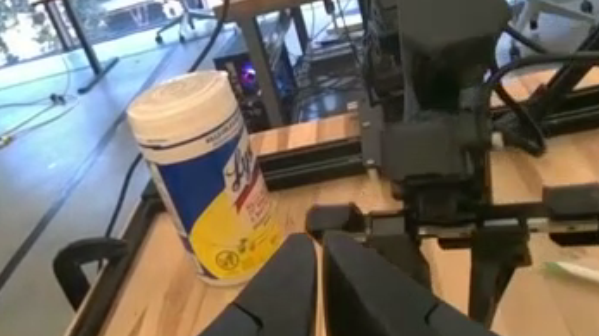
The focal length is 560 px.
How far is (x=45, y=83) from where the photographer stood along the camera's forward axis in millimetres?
4972

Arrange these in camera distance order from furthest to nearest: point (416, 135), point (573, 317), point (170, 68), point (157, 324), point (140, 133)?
point (170, 68)
point (157, 324)
point (140, 133)
point (573, 317)
point (416, 135)

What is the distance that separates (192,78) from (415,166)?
1.021 feet

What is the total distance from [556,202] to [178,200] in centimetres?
34.9

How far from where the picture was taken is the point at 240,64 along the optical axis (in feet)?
8.447

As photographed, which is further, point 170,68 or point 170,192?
point 170,68

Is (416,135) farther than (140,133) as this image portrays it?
No

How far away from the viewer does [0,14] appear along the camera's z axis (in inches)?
193.41

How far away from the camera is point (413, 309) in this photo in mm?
74

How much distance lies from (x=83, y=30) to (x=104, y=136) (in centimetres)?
173.3

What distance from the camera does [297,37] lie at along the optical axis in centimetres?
302.6

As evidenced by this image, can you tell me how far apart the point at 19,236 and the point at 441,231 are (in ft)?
9.214

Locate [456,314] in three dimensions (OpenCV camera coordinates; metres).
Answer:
(0.019, 0.018, 0.071)

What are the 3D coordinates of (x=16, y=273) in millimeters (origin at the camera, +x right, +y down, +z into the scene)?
(-1268, 471, 2439)

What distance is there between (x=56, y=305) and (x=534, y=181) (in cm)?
201.0

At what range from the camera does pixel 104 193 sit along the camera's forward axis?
113.86 inches

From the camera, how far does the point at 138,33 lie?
4884 millimetres

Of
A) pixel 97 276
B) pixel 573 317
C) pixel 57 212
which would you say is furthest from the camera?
pixel 57 212

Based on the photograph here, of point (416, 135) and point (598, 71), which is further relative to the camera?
point (598, 71)

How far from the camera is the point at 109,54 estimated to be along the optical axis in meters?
4.995

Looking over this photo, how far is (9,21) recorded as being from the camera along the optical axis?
4.945 metres

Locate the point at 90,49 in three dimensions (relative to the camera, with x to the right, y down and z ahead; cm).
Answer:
(-183.5, -104.5, 476.7)

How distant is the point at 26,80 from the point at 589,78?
5.386 metres
